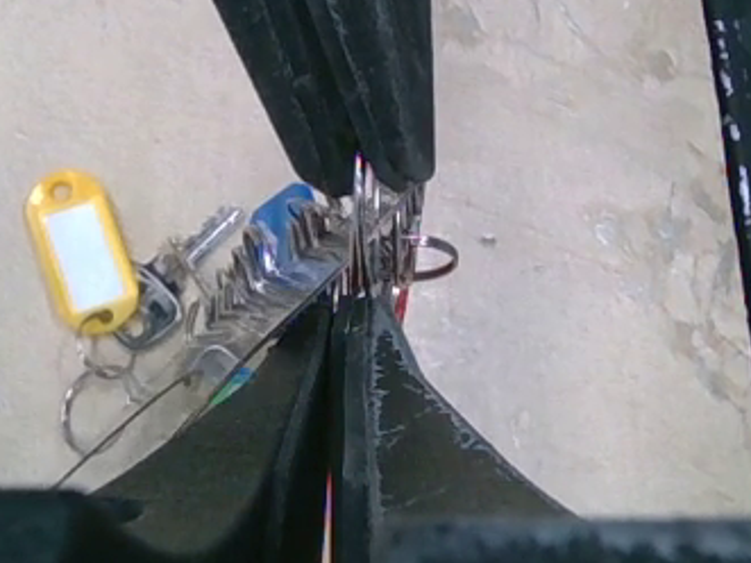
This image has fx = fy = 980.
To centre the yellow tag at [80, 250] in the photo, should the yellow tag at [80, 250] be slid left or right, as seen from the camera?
right
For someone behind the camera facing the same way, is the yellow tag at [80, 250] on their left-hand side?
yes
